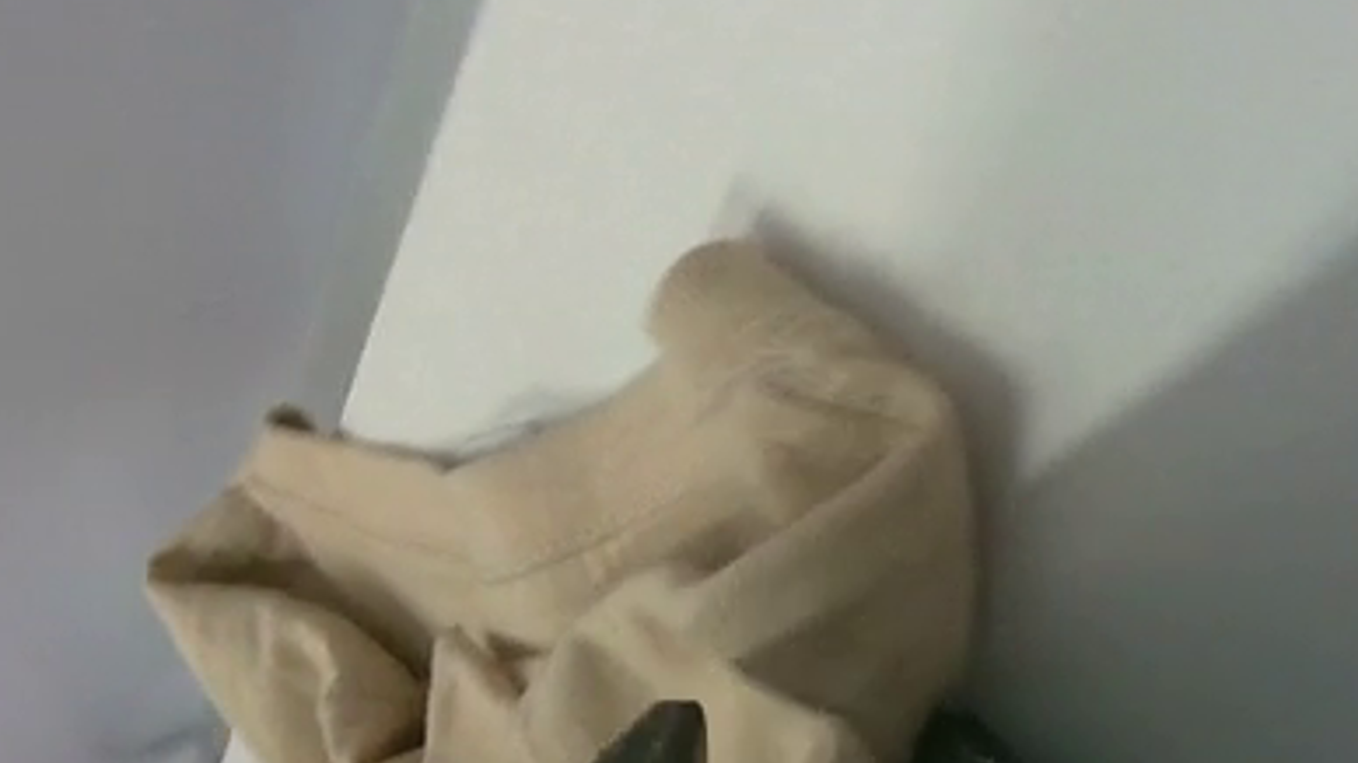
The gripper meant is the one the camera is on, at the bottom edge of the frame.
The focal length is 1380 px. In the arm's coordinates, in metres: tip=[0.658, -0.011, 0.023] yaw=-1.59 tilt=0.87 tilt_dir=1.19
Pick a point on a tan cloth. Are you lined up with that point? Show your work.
Tan cloth: pixel (694, 586)
Going straight down, the gripper lands at: (812, 728)
Gap right in the image ≈ -0.019 m
Gap up in the image ≈ 0.010 m
Image right, in the arm's axes = (cos(yaw), sin(yaw)) = (cos(-1.59), sin(-1.59)) = (-0.019, -1.000)
Image up, in the arm's axes = (-sin(yaw), cos(yaw)) = (1.000, -0.019)
Move = gap right × image right + gap up × image up = -0.019 × (-0.019, -1.000) + 0.010 × (1.000, -0.019) = (0.010, 0.019) m
New position = tip + move = (0.658, -0.011) + (0.010, 0.019) = (0.668, 0.008) m
Length of the move = √(0.010² + 0.019²) = 0.021 m
Lined up (within 0.02 m)? 0.021 ≥ 0.02, so no
